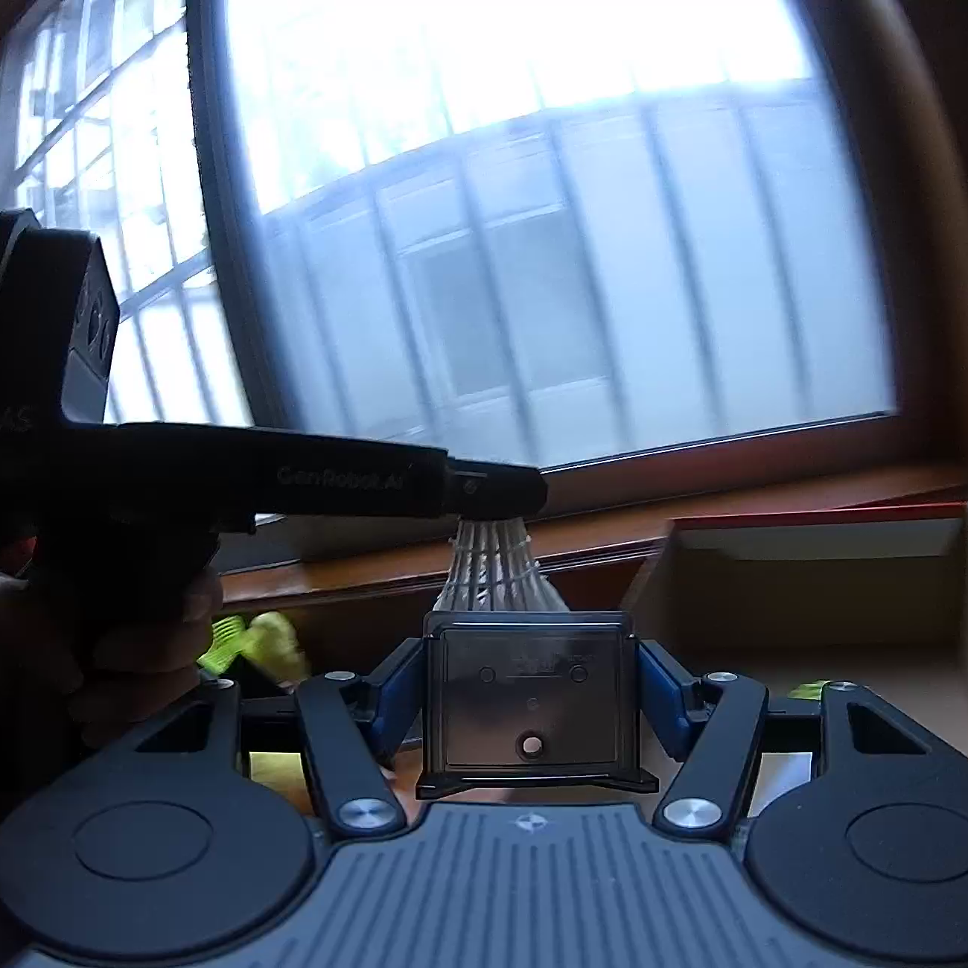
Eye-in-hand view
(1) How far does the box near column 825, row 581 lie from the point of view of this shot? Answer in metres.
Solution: 0.376 m or so.
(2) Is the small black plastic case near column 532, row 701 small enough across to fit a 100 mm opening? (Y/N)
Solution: Y
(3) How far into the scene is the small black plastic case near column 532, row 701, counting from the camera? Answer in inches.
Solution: Depth: 4.4 in.
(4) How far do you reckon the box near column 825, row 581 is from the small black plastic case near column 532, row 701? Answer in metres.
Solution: Estimated: 0.345 m.
